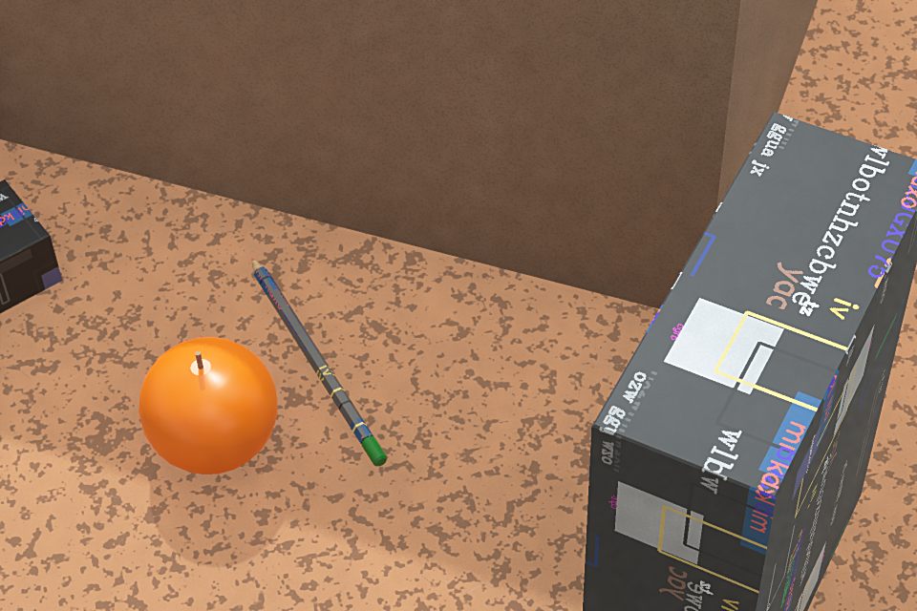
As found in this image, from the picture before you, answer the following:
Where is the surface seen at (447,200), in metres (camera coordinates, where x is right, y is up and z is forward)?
(-0.005, 0.051, 0.962)

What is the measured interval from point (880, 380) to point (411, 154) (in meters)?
0.261

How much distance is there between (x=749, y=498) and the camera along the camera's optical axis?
648 millimetres

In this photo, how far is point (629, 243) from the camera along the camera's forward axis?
0.941 metres

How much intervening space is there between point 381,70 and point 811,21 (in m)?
0.298

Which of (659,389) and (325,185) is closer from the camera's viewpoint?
(659,389)

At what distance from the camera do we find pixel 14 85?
1.012 metres

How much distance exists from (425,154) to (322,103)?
54mm

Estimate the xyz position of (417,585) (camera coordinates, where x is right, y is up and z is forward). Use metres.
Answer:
(-0.018, -0.123, 0.875)

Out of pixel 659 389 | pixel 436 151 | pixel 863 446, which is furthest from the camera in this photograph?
pixel 436 151

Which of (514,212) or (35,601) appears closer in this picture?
(35,601)

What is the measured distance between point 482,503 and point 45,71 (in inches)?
12.34

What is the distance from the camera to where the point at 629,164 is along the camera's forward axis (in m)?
0.899

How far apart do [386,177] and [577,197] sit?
0.098m

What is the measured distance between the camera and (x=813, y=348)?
0.678 m

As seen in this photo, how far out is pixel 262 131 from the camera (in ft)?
3.188

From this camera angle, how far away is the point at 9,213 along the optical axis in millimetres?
971

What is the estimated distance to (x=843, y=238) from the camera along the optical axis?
0.709m

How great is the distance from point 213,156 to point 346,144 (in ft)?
0.265

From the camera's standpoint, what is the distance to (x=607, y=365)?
0.949 metres

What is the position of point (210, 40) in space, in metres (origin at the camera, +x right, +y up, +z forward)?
(-0.116, 0.124, 0.934)

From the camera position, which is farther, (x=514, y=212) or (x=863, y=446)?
(x=514, y=212)

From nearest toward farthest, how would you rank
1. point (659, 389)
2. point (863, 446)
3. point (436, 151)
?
point (659, 389) < point (863, 446) < point (436, 151)
